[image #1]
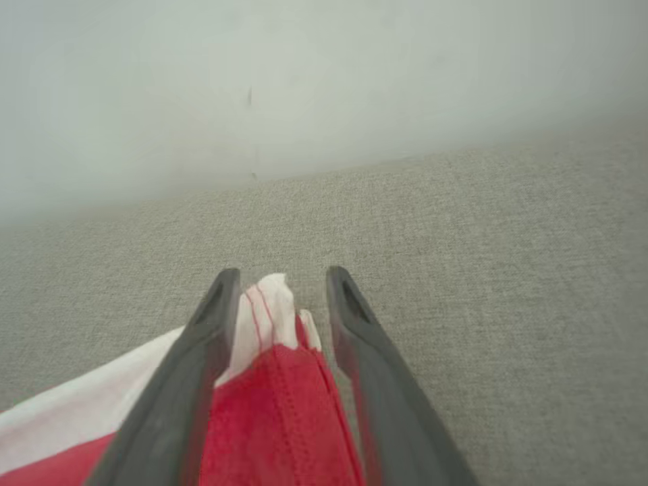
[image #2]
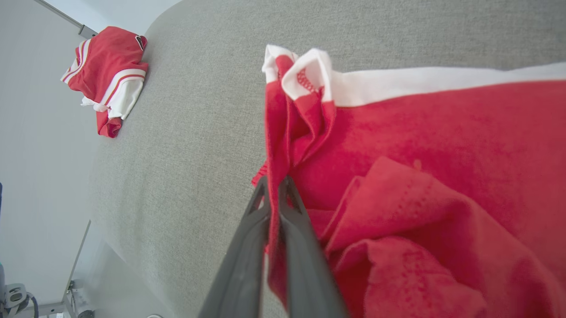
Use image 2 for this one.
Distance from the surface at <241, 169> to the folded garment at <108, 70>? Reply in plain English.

12.7 inches

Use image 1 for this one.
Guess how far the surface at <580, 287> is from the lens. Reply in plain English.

Around 5.2 inches.

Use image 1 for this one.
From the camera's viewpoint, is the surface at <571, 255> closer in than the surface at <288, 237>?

Yes.

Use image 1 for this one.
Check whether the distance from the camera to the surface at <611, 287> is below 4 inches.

No.

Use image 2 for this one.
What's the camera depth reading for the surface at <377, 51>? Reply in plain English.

6.3 inches from the camera.

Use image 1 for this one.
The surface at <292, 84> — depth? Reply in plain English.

Around 12.7 inches.

